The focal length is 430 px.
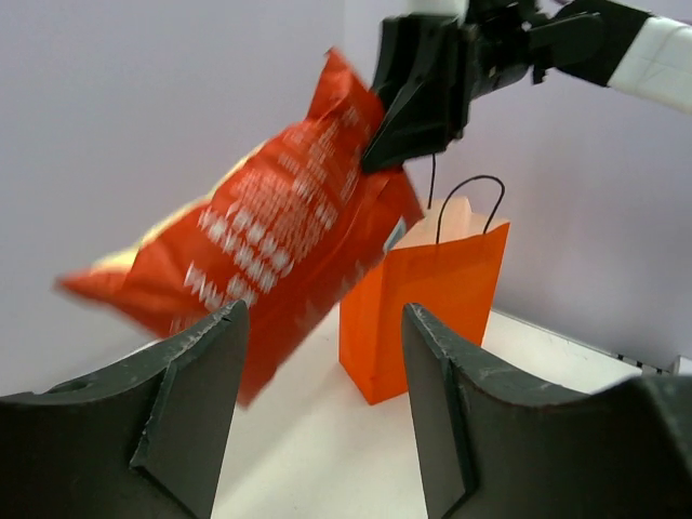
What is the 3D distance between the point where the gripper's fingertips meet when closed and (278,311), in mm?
157

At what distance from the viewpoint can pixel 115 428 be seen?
64 mm

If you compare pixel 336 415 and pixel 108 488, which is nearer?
pixel 108 488

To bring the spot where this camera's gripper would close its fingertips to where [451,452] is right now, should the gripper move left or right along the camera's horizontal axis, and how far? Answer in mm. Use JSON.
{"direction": "right", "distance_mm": 28}

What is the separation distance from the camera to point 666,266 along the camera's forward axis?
2.247ft

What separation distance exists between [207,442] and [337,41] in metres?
0.949

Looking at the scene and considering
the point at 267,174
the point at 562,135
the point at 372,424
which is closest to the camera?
the point at 267,174

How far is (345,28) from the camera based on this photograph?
2.951ft

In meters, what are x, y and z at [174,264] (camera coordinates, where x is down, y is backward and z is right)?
(0.000, -0.269, -0.103)

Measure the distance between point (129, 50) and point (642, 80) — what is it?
612 millimetres

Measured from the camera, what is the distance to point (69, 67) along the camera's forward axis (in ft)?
1.771

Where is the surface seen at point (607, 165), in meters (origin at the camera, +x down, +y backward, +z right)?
(-0.159, -0.686, 0.439)

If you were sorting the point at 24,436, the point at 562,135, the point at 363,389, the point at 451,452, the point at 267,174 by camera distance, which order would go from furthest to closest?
the point at 562,135, the point at 363,389, the point at 267,174, the point at 451,452, the point at 24,436

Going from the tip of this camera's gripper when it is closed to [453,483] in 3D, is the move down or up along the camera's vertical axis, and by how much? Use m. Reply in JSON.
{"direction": "down", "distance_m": 0.026}

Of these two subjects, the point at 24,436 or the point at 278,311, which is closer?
the point at 24,436

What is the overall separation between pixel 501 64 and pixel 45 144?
1.808 feet

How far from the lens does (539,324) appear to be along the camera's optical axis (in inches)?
33.56

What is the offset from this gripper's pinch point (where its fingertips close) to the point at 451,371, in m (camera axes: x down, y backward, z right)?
(0.005, 0.064, 0.028)

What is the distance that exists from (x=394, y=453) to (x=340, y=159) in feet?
1.400

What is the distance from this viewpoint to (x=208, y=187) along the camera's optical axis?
2.500 feet

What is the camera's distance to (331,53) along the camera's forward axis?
12.69 inches

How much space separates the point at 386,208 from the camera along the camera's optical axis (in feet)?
1.139

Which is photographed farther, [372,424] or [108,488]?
[372,424]

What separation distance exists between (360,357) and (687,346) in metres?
0.562

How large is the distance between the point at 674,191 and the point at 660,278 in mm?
146

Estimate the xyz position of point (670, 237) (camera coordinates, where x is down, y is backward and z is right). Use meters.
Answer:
(-0.042, -0.667, 0.529)

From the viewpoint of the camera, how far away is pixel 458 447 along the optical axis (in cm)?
7.7
